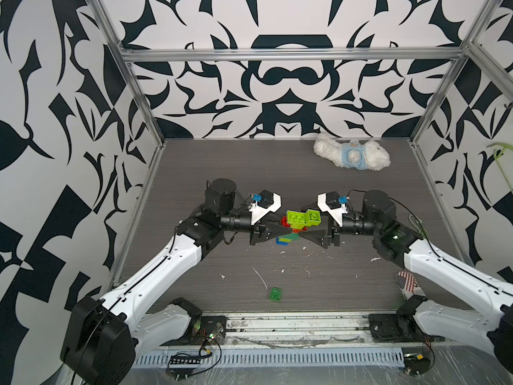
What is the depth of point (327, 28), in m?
0.893
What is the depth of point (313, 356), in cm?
71.9
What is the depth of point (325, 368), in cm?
70.0
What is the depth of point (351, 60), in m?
0.991
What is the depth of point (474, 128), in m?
0.917
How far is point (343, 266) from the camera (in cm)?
87.9
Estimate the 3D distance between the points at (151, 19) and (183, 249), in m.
0.751
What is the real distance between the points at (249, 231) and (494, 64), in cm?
88.3
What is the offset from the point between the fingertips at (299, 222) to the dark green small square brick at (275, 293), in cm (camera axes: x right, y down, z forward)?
-6.3, 23.4, 10.9
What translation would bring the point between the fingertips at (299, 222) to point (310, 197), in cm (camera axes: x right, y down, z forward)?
1.8, -7.2, -7.0
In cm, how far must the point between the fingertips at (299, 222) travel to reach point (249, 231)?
13.4
